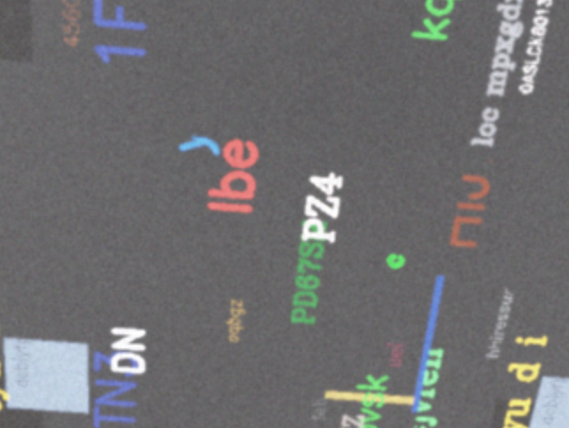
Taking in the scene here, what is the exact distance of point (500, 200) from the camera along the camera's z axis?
0.464ft

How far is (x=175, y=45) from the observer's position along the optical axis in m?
0.129

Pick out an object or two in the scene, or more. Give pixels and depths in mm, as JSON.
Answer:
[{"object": "book", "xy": [281, 124], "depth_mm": 135}]

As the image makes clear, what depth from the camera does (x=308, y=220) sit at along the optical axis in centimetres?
14.3

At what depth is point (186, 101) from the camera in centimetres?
13.4

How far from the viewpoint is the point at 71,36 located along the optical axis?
129mm
